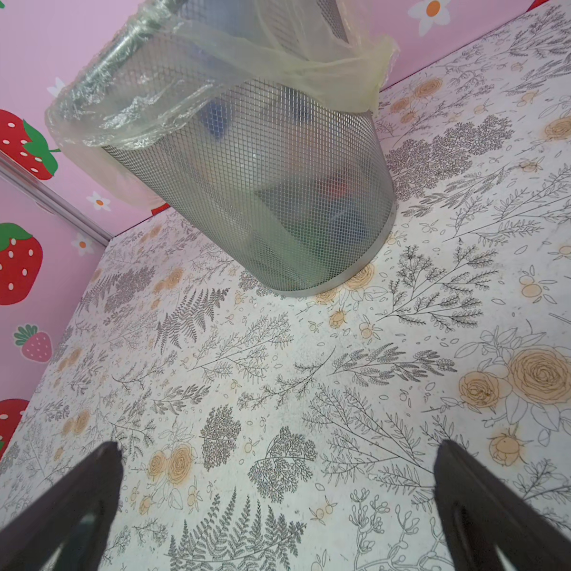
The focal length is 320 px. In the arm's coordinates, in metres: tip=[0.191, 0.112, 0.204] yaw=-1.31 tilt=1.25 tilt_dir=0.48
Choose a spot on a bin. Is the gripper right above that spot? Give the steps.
Bin: at (272, 207)
Going straight down, the gripper lands at: (429, 526)
Offset right in the image ≈ -0.039 m
Offset up in the image ≈ 0.205 m
Image right, in the arm's axes = (cos(yaw), sin(yaw)) = (cos(-1.31), sin(-1.31)) = (0.258, -0.966)
Image up, in the arm's axes = (-sin(yaw), cos(yaw)) = (0.966, 0.258)
Move = offset right × image right + offset up × image up = -0.039 × (0.258, -0.966) + 0.205 × (0.966, 0.258) = (0.188, 0.091) m
Goal = tip + move = (0.191, 0.112) + (0.188, 0.091) = (0.379, 0.203) m
Distance to move = √(0.188² + 0.091²) = 0.209 m
Lined up (within 0.02 m)? 0.209 ≥ 0.02, so no
